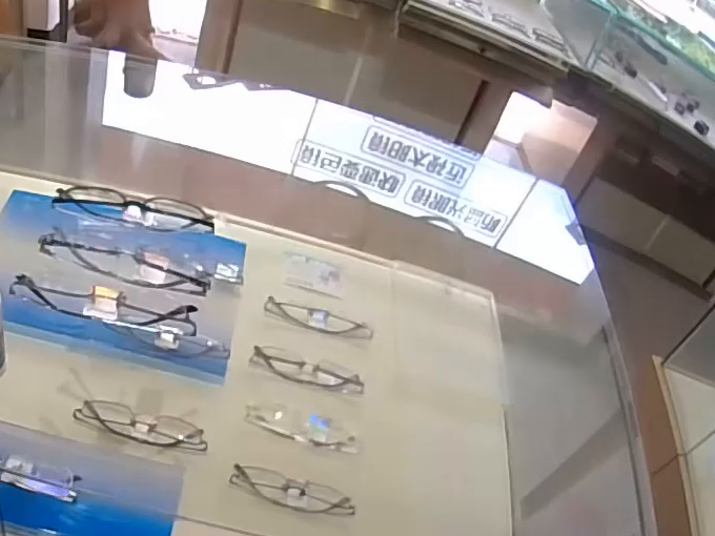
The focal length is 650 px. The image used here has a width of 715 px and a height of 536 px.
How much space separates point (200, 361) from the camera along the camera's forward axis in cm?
68.2

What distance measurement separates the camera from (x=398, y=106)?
7.389 ft

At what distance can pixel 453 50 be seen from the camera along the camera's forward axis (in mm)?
2034

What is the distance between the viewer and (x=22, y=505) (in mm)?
496

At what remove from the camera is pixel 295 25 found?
2.051 m

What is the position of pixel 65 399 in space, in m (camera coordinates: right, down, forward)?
(-0.296, 0.135, 0.602)

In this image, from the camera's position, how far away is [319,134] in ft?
9.898

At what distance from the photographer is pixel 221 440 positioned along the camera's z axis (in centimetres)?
64.4

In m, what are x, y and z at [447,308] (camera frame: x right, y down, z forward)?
(0.130, 0.052, 0.915)

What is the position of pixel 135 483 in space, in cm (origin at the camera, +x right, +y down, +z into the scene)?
(-20.0, 20.1, 54.9)

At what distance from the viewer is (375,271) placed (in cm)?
92.3

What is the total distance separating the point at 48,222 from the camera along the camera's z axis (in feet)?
2.345
